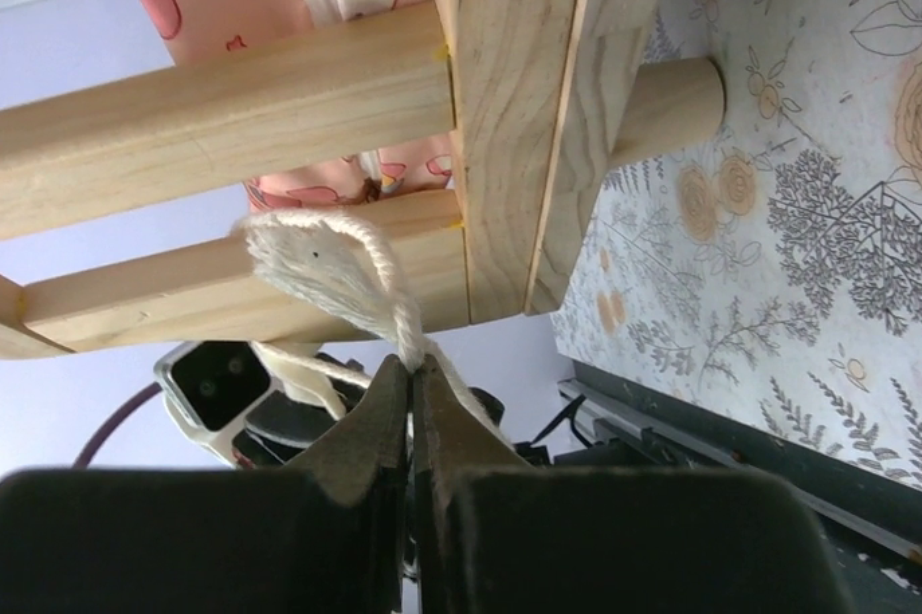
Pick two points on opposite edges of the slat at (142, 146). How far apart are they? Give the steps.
Real span ≈ 2.8 cm
Edge pixels: (126, 80), (156, 201)
Span in the image = sqrt((156 - 126)^2 + (201 - 80)^2) = 125 px
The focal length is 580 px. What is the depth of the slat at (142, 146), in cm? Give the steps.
Distance from the camera = focal length * real span / span in the image = 580 * 2.8 / 125 = 13.0 cm
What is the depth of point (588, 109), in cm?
13.9
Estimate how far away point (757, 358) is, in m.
0.263
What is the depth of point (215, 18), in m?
0.121
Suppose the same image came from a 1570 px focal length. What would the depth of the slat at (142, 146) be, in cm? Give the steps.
Distance from the camera = focal length * real span / span in the image = 1570 * 2.8 / 125 = 35.2 cm
